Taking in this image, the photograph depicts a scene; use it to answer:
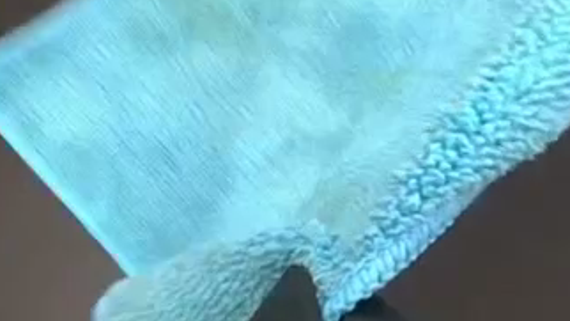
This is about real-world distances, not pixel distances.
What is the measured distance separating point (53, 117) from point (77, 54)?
3.1 cm

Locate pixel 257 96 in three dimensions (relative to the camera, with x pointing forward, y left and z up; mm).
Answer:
(246, 12, 27)

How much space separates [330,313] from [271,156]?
154 mm

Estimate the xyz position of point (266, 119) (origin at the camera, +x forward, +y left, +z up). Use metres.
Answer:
(0.242, 0.008, 0.017)

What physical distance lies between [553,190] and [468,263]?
5.6 cm

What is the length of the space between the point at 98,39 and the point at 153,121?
4.7cm

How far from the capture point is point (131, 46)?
254 millimetres

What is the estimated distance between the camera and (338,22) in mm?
256

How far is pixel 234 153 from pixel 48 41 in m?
0.10

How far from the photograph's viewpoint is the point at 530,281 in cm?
25.7

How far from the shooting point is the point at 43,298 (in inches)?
8.91

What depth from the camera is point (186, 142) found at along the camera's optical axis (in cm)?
24.1

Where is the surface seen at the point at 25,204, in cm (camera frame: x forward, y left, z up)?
(23.5, 10.9, -1.9)

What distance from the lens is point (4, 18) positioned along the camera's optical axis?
0.840ft

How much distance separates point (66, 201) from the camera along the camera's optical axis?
23.6 cm

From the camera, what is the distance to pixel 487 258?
0.26 metres

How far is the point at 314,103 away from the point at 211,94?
44mm

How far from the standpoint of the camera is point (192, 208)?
0.762 ft
